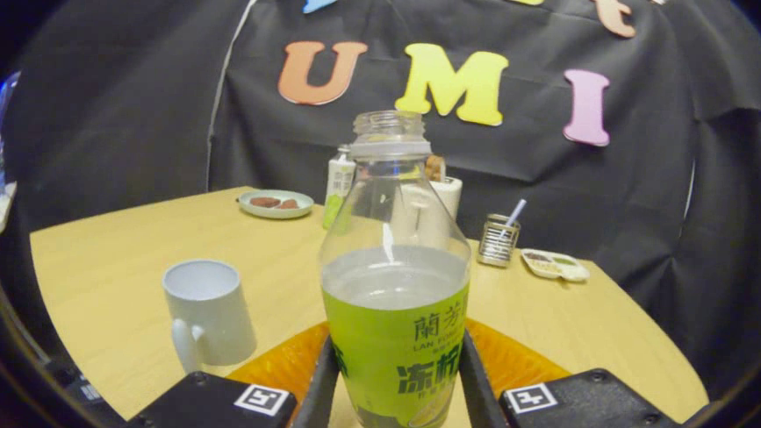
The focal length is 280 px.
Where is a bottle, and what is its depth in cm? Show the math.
Location: (395, 257)
Endpoints: (320, 270), (468, 282)
Size in the image = √((468 - 320)² + (282 - 270)²) = 148 px
Actual size ≈ 5.7 cm
Depth = focal length × actual size / size in the image = 280 × 5.7 / 148 = 10.8 cm
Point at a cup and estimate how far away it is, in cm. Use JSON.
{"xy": [211, 325], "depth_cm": 17.5}
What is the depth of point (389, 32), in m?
0.763
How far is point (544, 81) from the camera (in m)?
0.675
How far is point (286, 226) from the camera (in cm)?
61.6
